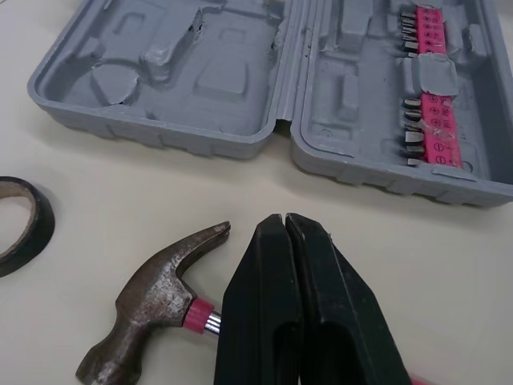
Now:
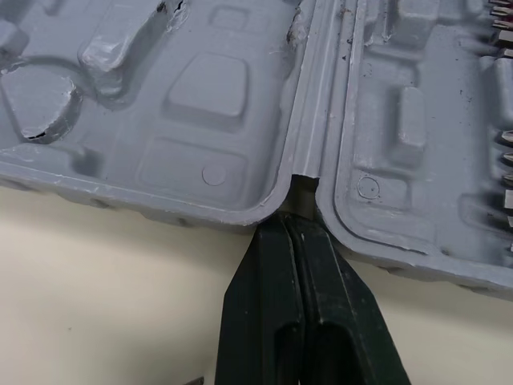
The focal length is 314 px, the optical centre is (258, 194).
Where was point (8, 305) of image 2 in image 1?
[113, 187]
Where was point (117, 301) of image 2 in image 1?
[179, 188]
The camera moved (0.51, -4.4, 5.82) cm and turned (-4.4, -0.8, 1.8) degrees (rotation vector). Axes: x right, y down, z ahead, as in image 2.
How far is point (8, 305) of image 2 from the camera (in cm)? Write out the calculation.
Match in image 1: (113, 187)
Lens distortion: too large to triangulate
Depth ≈ 8.8 cm
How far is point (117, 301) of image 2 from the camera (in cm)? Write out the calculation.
Match in image 1: (179, 188)
Lens distortion: small
Without the rotation = (179, 188) rotated by (4.4, 0.8, -1.8) degrees = (183, 166)
Shift in y = 166 − 301 = -135 px
Pixels from centre = 166 − 194 = -28 px
Depth = (focal length × move down − pixels from centre × move ahead) ÷ shift = (314 × (-4.4) − (-28) × 5.82) ÷ (-135) = (-1381.6 − (-162.96)) ÷ (-135) = -1218.64 ÷ (-135) = 9.0 cm
